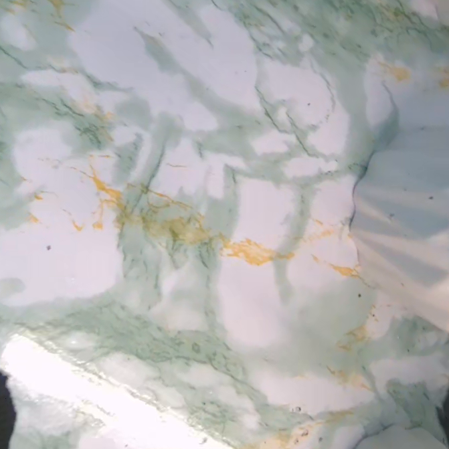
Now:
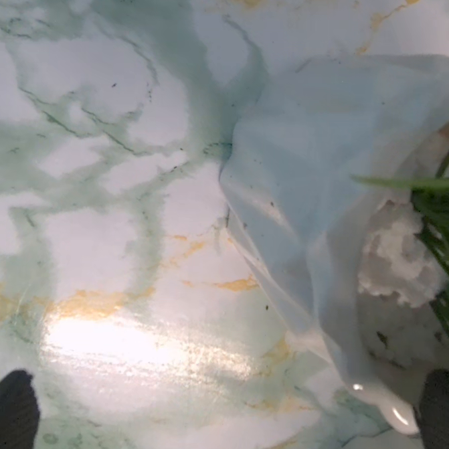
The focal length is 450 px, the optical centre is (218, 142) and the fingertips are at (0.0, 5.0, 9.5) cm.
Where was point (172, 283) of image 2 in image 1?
[306, 255]
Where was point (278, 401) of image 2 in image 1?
[349, 374]
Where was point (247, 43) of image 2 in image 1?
[391, 103]
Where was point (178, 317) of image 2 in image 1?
[302, 282]
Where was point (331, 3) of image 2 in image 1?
[445, 93]
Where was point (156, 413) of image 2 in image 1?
[268, 354]
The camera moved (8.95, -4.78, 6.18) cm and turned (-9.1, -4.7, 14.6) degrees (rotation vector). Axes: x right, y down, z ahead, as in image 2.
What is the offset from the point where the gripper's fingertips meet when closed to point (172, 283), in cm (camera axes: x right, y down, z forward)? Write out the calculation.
In image 1: (306, 255)
Lens distortion: small
Without the rotation = (306, 255) rotated by (9.1, 4.7, -14.6) degrees = (359, 153)
Parallax in x = 359 - 172 = 187 px
Pixels from centre = 359 - 218 = 141 px
Depth = (focal length * move right - pixels from centre * move ahead) / parallax = (450 * 8.95 - 141 * 6.18) / 187 = (4027.5 - 871.38) / 187 = 3156.12 / 187 = 16.9 cm
Right of the camera ~ -1.7 cm
Down from the camera ~ 5.0 cm
Offset = (right, down, depth) - fingertips = (-1.7, 5.0, 16.9) - (0.0, 5.0, 9.5) = (-1.7, 0.0, 7.4) cm
If I closed now, would that point be between the fingertips? no
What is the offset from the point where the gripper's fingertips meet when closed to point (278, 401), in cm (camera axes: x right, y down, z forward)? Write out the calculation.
In image 1: (349, 374)
Lens distortion: small
Without the rotation = (349, 374) rotated by (9.1, 4.7, -14.6) degrees = (425, 253)
Parallax in y = 253 - 401 = -148 px
Pixels from centre = 253 - 142 = 111 px
Depth = (focal length * move down - pixels from centre * move ahead) / parallax = (450 * (-4.78) - 111 * 6.18) / (-148) = (-2151 - 685.98) / (-148) = -2836.98 / (-148) = 19.2 cm
Right of the camera ~ 2.5 cm
Down from the camera ~ 10.4 cm
Offset = (right, down, depth) - fingertips = (2.5, 10.4, 19.2) - (0.0, 5.0, 9.5) = (2.5, 5.4, 9.7) cm
If I closed now, would that point be between the fingertips? no
